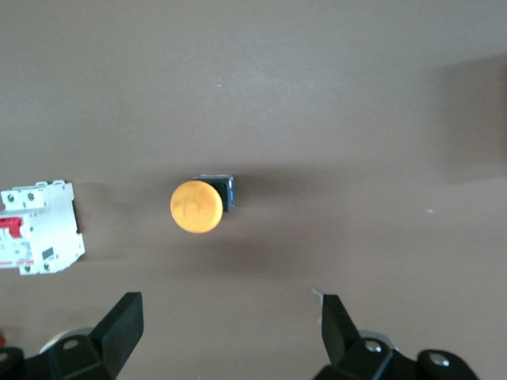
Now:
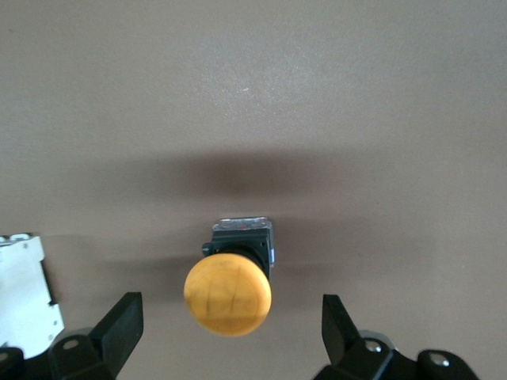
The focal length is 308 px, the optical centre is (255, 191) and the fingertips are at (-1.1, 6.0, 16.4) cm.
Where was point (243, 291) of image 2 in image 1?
[205, 202]
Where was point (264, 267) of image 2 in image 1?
[222, 197]
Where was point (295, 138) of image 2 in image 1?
[252, 120]
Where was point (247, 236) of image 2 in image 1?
[214, 180]
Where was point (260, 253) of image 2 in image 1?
[221, 190]
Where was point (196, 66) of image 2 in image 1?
[186, 68]
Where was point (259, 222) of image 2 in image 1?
[225, 176]
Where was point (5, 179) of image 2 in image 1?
[50, 141]
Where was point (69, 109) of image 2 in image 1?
[98, 94]
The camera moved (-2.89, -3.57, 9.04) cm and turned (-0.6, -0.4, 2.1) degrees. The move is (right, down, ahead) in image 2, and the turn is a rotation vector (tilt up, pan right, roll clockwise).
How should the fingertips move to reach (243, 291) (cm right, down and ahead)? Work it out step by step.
Match in image 1: (205, 202)
Lens distortion: small
Corrected for the turn = (205, 202) rotated by (0.6, 0.4, -2.1) degrees = (208, 201)
Shift in y = 201 - 291 = -90 px
Pixels from centre = 201 - 191 = 10 px
Depth = (focal length × move down - pixels from centre × move ahead) / shift = (308 × (-3.57) - 10 × 9.04) / (-90) = (-1099.56 - 90.4) / (-90) = -1189.96 / (-90) = 13.2 cm
Right of the camera = (x - centre x) × depth / focal length = (243 - 255) × 13.2 / 308 = -0.5 cm
Down from the camera = (y - centre y) × depth / focal length = (291 - 191) × 13.2 / 308 = 4.3 cm
Offset = (right, down, depth) - fingertips = (-0.5, 4.3, 13.2) - (-1.1, 6.0, 16.4) = (0.6, -1.7, -3.2) cm
Between the fingers? no
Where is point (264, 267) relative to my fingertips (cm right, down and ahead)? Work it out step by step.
Match in image 1: (222, 197)
Lens distortion: small
Corrected for the turn = (222, 197) rotated by (0.6, 0.4, -2.1) degrees = (224, 195)
Shift in y = 195 - 267 = -72 px
Pixels from centre = 195 - 191 = 4 px
Depth = (focal length × move down - pixels from centre × move ahead) / shift = (308 × (-3.57) - 4 × 9.04) / (-72) = (-1099.56 - 36.16) / (-72) = -1135.72 / (-72) = 15.8 cm
Right of the camera = (x - centre x) × depth / focal length = (264 - 255) × 15.8 / 308 = 0.5 cm
Down from the camera = (y - centre y) × depth / focal length = (267 - 191) × 15.8 / 308 = 3.9 cm
Offset = (right, down, depth) - fingertips = (0.5, 3.9, 15.8) - (-1.1, 6.0, 16.4) = (1.6, -2.1, -0.6) cm
Between the fingers? no
